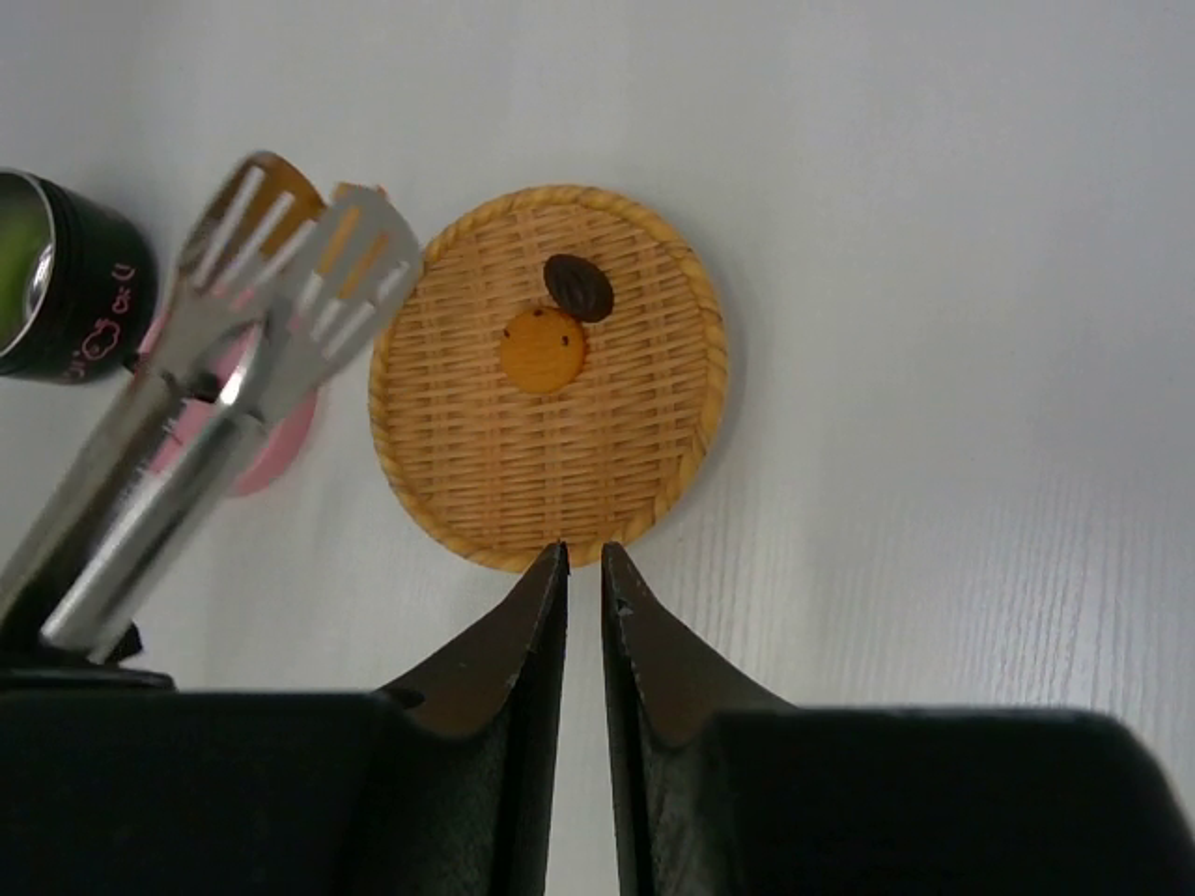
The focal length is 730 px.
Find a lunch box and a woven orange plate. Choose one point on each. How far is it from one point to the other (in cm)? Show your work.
Lunch box: pixel (66, 271), depth ≈ 39.9 cm
Woven orange plate: pixel (691, 413), depth ≈ 31.0 cm
Difference in the image plane ≈ 34.3 cm
Depth difference = 39.9 - 31.0 = 8.9 cm
Straight-line distance = sqrt(difference in the image plane^2 + depth difference^2) = sqrt(34.3^2 + 8.9^2) = 35.4 cm
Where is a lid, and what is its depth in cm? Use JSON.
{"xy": [282, 450], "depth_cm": 39.4}
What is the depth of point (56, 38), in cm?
51.2
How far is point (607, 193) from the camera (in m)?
0.329
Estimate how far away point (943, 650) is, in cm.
28.2
